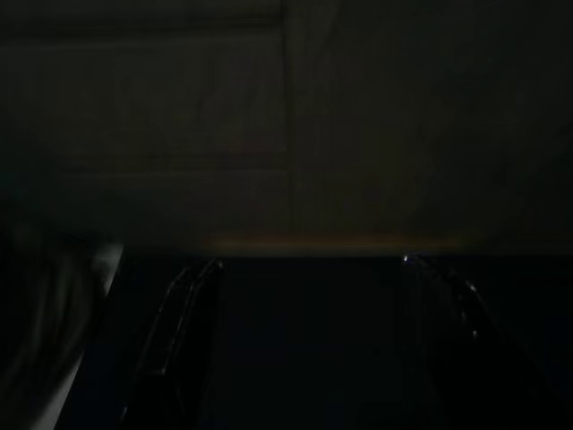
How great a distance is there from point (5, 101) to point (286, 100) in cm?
42.9

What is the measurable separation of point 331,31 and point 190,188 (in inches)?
15.37

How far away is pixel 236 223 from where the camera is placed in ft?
2.594

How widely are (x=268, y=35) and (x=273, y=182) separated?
279mm

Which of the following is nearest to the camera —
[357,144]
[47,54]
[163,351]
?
[163,351]

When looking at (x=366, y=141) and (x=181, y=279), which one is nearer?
(x=181, y=279)

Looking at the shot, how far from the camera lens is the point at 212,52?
486 mm

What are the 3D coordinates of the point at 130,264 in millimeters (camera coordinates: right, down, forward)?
(-407, 141, 910)

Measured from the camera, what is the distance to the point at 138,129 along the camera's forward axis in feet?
1.924

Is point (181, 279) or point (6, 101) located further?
point (6, 101)

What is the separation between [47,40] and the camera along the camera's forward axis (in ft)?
1.563

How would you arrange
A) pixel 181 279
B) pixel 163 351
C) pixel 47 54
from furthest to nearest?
pixel 47 54 > pixel 181 279 > pixel 163 351

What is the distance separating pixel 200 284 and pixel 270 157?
0.562 meters

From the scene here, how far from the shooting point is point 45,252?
75.3 cm

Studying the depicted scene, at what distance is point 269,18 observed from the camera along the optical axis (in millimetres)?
451

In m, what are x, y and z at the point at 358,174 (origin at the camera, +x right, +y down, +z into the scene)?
(0.124, -0.064, 0.666)

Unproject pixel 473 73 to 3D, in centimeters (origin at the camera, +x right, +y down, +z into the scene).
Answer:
(25.6, -19.0, 50.8)

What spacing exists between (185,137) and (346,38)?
296mm

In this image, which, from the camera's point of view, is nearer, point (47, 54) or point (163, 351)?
point (163, 351)

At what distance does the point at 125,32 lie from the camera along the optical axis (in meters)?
0.466

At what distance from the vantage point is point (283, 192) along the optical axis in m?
0.707

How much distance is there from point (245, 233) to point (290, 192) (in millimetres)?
178

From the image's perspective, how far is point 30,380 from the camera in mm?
663
